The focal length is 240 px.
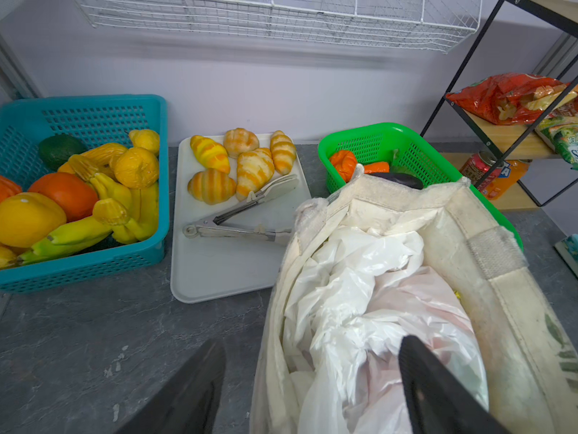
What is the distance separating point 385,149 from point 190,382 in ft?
2.054

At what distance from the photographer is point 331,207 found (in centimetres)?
21.1

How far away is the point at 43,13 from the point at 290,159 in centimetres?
45.9

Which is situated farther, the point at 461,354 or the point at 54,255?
the point at 54,255

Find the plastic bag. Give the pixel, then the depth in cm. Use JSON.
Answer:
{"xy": [350, 293], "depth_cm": 23.6}

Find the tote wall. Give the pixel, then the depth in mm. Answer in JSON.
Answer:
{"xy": [500, 286], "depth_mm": 199}

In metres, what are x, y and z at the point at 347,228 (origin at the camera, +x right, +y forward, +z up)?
(0.065, 0.259, -0.011)

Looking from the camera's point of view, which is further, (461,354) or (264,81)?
(264,81)

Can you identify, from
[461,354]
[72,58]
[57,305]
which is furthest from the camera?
[72,58]

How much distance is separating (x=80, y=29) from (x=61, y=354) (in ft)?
1.570

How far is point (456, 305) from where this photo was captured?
0.224 m

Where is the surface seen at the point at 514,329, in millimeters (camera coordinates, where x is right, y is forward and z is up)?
(186, 187, -87)

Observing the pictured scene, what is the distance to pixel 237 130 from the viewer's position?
56.7cm

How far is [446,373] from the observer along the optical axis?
68 mm

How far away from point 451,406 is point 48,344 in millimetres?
483

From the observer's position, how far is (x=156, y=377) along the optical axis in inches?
13.50

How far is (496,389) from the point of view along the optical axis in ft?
0.640

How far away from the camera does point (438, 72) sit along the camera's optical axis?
597 millimetres

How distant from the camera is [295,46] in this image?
50.3 centimetres
